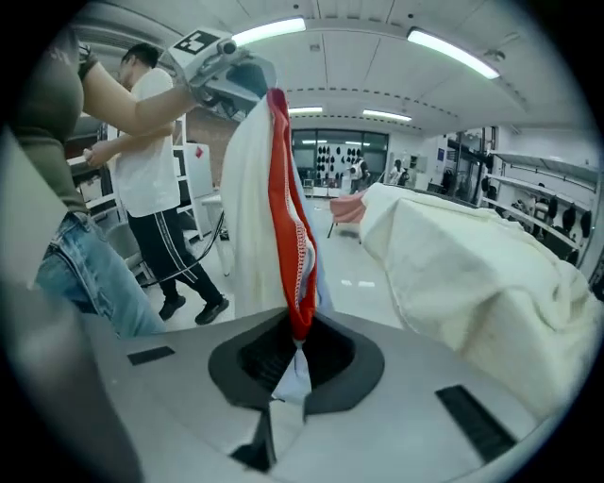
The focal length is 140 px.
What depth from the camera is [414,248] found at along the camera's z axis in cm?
15.4

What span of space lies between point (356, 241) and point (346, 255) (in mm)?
469

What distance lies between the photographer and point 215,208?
3.446ft

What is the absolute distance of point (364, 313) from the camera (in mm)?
996

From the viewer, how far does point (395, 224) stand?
217 mm

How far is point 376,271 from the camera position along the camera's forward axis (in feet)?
4.81

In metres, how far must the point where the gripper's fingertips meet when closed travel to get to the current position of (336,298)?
1.18

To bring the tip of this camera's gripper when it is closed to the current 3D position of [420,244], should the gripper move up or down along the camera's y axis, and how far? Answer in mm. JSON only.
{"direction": "up", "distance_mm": 45}

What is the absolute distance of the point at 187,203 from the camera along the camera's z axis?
5.664ft

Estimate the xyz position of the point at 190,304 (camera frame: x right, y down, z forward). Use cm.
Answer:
(-98.9, 58.7, 100.0)

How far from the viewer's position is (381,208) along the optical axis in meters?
0.26

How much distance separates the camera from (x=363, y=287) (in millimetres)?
1255

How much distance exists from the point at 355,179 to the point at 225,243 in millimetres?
3767

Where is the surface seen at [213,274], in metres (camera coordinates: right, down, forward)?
(-0.962, 0.394, 1.383)

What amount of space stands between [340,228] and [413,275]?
2466mm

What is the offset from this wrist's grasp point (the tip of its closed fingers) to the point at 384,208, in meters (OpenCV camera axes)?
(0.164, -0.110, 0.139)

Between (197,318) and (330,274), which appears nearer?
(197,318)

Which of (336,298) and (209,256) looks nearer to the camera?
(336,298)

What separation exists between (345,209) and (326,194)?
349.2 cm

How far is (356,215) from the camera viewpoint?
190.1 cm

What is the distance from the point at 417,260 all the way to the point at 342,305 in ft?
3.59

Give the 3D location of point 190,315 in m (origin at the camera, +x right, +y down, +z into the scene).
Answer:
(-0.918, 0.638, 0.903)

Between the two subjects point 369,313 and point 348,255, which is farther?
point 348,255

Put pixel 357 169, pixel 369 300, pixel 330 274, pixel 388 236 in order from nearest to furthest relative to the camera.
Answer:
pixel 388 236, pixel 369 300, pixel 330 274, pixel 357 169

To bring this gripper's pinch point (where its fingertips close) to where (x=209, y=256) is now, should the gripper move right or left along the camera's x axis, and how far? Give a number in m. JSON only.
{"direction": "left", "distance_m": 1.224}

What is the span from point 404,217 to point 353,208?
5.904ft

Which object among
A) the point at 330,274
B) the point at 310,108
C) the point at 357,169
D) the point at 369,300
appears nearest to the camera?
the point at 369,300
